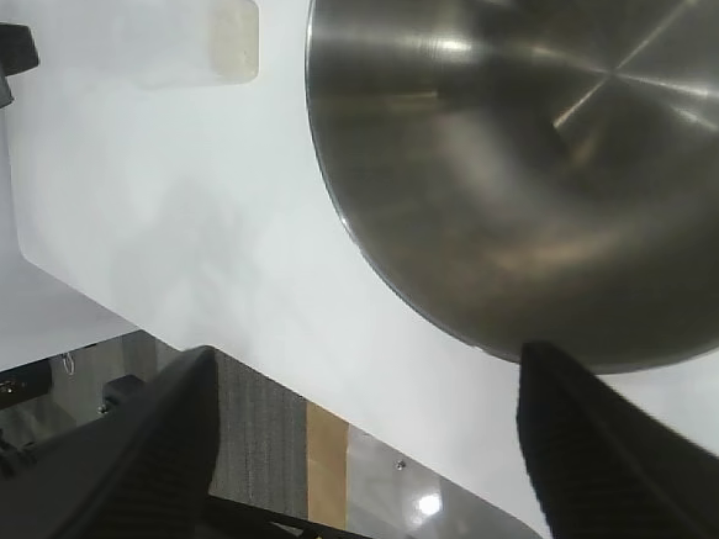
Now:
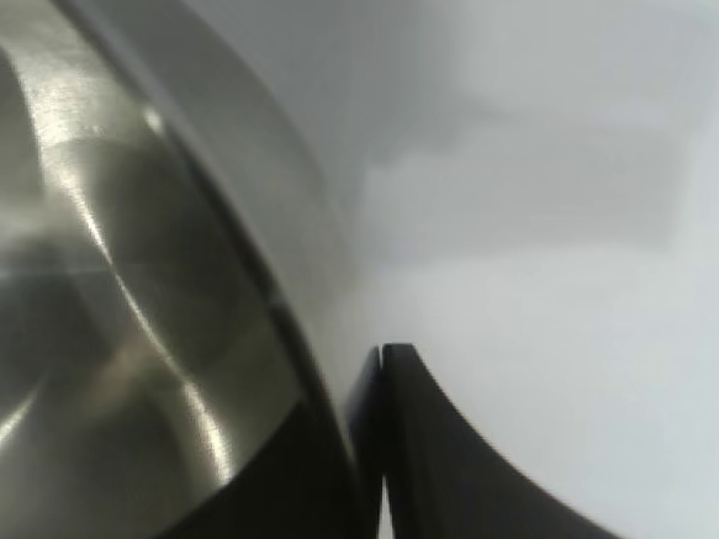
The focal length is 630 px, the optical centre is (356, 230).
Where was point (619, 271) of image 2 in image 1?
out of view
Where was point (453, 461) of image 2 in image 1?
on the gripper
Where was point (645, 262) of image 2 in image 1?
out of view
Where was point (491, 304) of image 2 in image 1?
out of view
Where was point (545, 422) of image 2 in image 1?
out of view
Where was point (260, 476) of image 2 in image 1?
on the gripper
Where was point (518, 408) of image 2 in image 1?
out of view
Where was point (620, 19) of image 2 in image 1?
out of view
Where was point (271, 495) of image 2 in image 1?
on the gripper
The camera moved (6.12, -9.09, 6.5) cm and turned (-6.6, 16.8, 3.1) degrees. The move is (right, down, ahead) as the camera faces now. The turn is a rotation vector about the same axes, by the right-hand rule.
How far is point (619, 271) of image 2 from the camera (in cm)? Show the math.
Same point in image 1: out of view, so can't triangulate
Estimated depth ≈ 17.3 cm
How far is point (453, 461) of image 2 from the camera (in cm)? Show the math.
Same point in image 1: it moves with the camera, so can't triangulate
Estimated depth ≈ 7.8 cm
